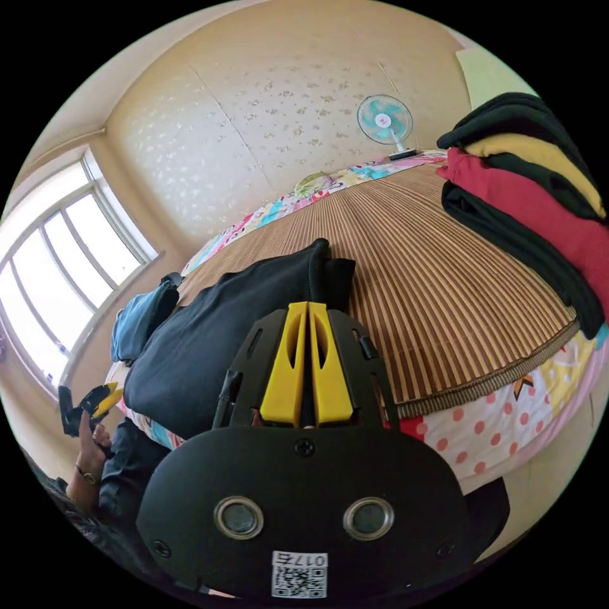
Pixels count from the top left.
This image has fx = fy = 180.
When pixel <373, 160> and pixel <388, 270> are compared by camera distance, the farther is pixel <373, 160>.
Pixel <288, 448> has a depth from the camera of 0.04 m.
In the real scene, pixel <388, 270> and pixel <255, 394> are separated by 0.21 m, point to point.
